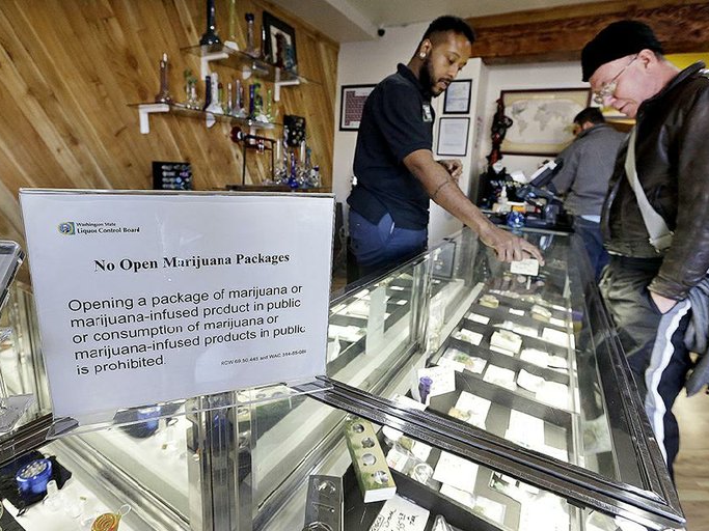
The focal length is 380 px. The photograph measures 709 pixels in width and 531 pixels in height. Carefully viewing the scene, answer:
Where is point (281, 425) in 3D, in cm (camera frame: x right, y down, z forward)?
(-12, 27, 64)

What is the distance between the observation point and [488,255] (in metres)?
1.87

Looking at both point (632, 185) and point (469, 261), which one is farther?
point (469, 261)

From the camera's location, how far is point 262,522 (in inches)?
22.4

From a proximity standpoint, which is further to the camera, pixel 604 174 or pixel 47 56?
pixel 604 174

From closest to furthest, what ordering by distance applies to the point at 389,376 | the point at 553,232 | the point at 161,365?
the point at 161,365 → the point at 389,376 → the point at 553,232

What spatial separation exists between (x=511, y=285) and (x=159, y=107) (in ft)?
7.46

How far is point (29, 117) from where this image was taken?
185 centimetres

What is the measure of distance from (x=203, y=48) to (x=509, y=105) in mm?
2991

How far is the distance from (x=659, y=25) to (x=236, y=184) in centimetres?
353

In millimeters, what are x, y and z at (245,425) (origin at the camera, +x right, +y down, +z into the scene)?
(-146, 214, 507)

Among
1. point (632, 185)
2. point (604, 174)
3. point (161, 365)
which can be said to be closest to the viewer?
point (161, 365)

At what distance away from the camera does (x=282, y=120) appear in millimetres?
3516

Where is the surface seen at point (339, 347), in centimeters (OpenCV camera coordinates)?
(-3, 19, 89)

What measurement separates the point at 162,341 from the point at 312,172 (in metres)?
3.67

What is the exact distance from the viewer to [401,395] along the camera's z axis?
0.90 m

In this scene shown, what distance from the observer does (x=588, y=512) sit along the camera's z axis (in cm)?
44

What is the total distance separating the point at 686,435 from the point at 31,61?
367cm

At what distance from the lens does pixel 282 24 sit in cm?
319

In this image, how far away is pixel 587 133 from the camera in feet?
9.66

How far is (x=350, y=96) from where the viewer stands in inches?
165

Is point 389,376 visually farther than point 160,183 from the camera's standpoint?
No

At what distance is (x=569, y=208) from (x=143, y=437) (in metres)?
3.28
